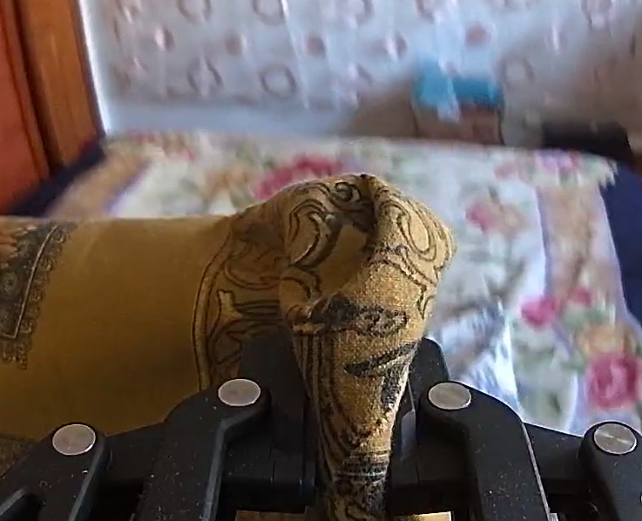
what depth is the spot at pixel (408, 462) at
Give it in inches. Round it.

3 in from the camera.

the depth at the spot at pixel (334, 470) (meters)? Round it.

Looks like 0.08 m.

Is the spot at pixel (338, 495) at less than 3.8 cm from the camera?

no

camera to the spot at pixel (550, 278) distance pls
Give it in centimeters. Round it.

Maybe 94 cm.

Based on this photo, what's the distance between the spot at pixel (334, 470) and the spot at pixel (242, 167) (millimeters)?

They're about 1316 mm apart.

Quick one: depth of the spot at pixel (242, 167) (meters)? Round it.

Roughly 1.35 m from the viewpoint.

